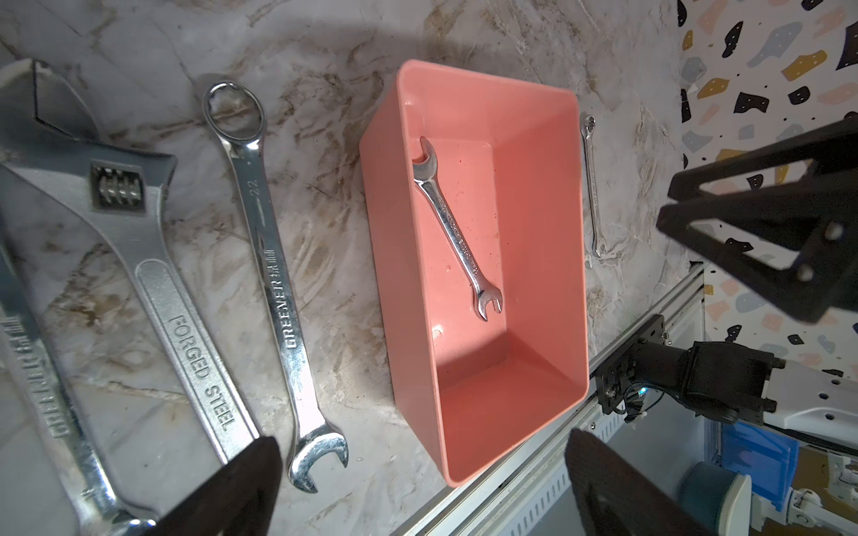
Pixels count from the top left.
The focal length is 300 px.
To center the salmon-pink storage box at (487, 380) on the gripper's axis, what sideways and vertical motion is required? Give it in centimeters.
Right 6.1cm; down 12.8cm.
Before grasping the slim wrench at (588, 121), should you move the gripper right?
Yes.
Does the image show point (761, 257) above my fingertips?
Yes.
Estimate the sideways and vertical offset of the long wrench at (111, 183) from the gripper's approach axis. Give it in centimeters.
Left 15.5cm; up 6.0cm.
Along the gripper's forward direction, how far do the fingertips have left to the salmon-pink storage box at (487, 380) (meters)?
About 0.156m.
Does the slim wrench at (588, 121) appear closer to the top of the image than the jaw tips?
Yes.
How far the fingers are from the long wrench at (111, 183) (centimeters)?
About 18.9cm.
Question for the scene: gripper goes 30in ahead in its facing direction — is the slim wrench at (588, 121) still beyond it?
No.
